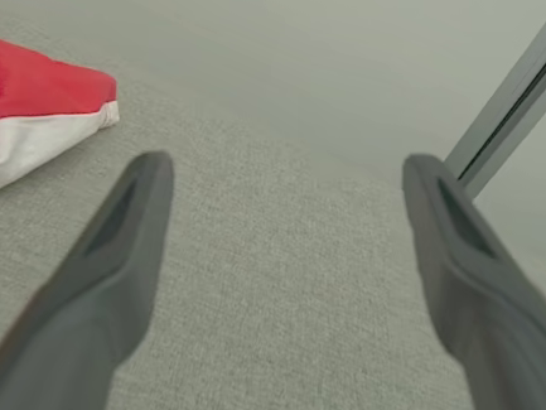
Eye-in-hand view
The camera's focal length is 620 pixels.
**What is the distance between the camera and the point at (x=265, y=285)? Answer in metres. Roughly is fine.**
0.31 metres

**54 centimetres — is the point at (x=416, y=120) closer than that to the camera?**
no

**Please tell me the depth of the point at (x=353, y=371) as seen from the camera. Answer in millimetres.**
289 millimetres

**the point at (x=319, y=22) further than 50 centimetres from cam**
yes

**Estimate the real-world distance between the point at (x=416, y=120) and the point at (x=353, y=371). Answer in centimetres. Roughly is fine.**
50 centimetres

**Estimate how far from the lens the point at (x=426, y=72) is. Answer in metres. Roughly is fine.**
0.70 metres

